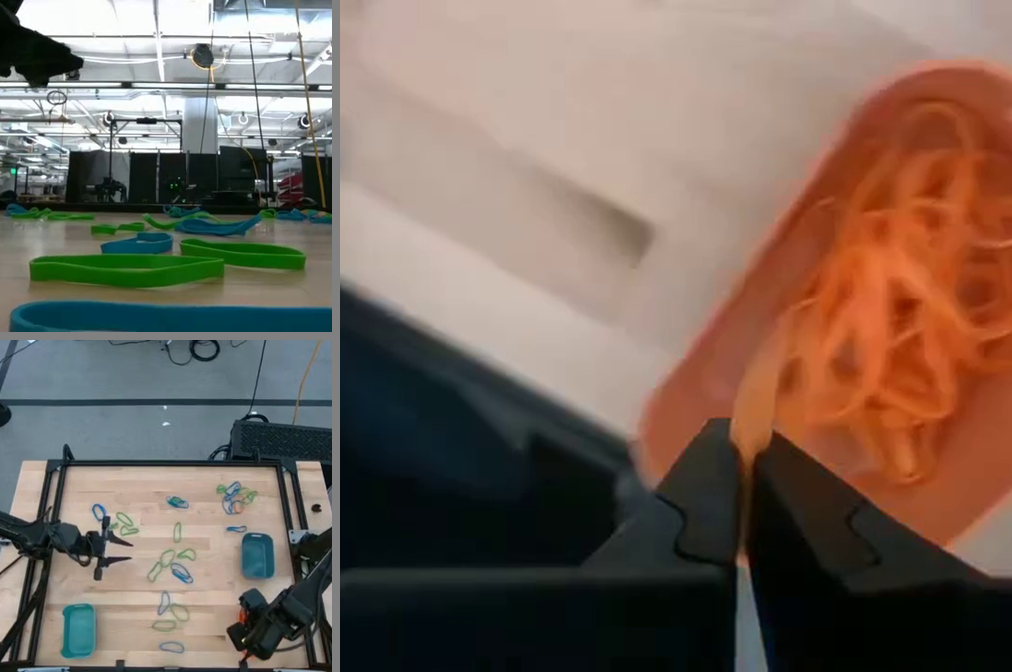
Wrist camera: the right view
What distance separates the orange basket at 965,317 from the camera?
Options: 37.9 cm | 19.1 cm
19.1 cm
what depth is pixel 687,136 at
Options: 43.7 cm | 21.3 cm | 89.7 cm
21.3 cm
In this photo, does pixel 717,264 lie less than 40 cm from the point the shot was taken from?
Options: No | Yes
Yes
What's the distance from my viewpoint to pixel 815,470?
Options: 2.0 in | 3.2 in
3.2 in
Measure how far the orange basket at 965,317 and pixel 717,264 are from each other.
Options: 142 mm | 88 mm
88 mm
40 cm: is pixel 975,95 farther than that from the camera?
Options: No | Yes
No
